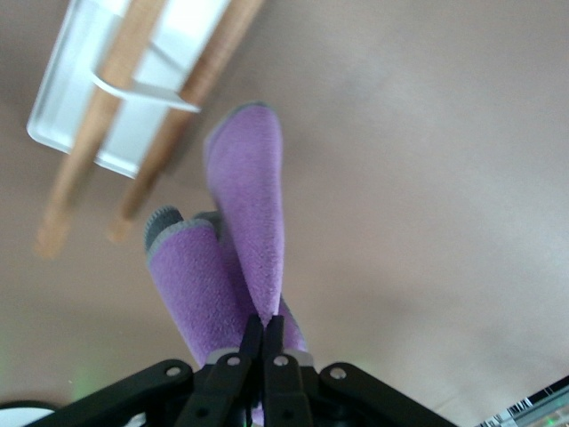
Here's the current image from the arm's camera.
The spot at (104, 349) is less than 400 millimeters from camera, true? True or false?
false
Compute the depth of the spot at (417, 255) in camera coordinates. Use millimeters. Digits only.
554
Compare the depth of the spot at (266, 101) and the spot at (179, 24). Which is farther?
spot at (266, 101)
